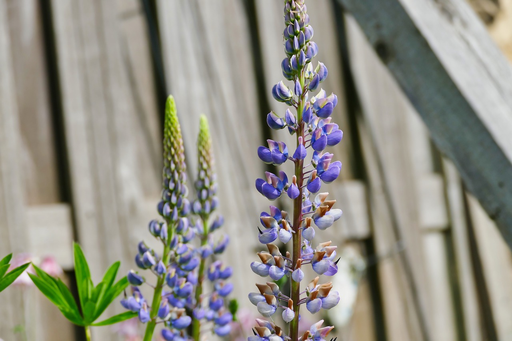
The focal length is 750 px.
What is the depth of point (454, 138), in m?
0.884
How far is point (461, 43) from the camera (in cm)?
91.2
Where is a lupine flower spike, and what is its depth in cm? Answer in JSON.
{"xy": [209, 246], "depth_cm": 74.5}
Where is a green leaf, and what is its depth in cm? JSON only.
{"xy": [82, 275], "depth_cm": 67.7}
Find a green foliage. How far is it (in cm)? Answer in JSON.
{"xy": [86, 293], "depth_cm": 67.3}
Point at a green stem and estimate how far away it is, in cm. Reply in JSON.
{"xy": [296, 220], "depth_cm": 57.3}
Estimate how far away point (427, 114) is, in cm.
89.9
